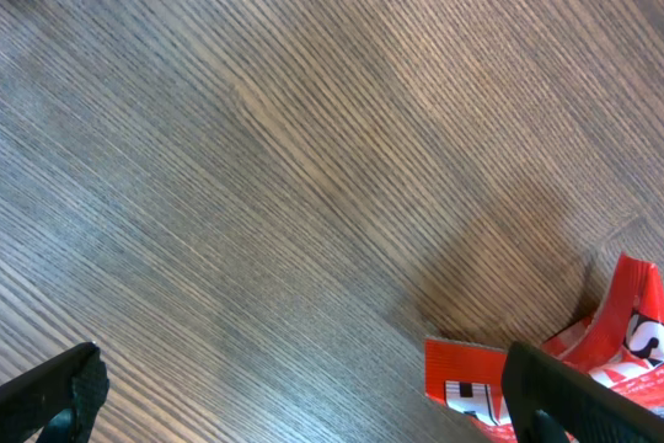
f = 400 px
Prompt: The red packet located at (625, 345): how far in front of the fingers, along the direction the hand points (millimeters)? Answer in JSON.
Response: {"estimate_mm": 46}

Prompt: Is the gripper currently to the right of the red packet located at (625, 345), so that it must move left? Answer in JSON.
Response: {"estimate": false}

